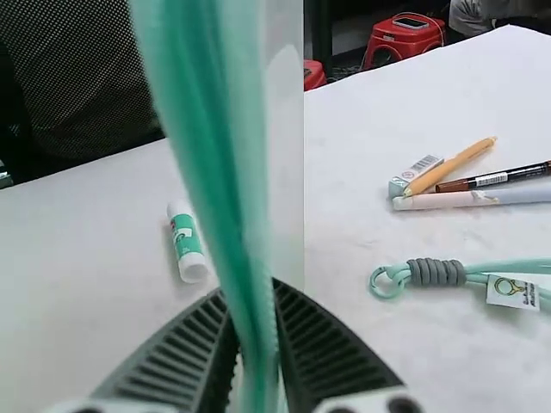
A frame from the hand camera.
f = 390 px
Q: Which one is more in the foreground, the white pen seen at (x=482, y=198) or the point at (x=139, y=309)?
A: point at (x=139, y=309)
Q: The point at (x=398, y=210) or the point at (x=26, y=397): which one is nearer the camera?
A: point at (x=26, y=397)
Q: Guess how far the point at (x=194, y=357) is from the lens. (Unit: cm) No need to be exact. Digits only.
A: 9
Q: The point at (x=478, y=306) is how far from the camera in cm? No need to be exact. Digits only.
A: 26
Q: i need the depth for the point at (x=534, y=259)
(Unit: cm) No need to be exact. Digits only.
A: 28
